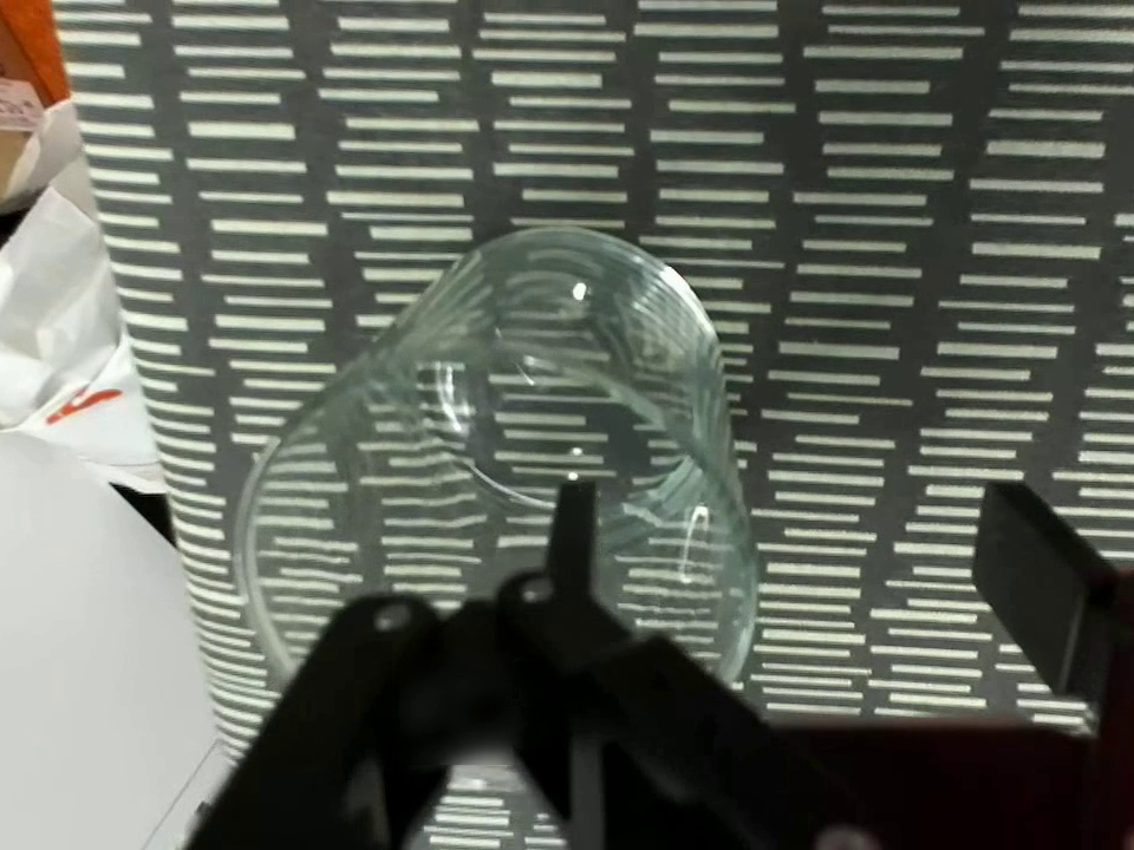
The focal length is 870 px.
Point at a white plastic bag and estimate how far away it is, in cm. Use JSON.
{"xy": [12, 358], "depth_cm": 58.3}
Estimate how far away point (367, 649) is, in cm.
10.5
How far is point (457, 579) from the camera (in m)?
0.234
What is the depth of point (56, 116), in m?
0.714
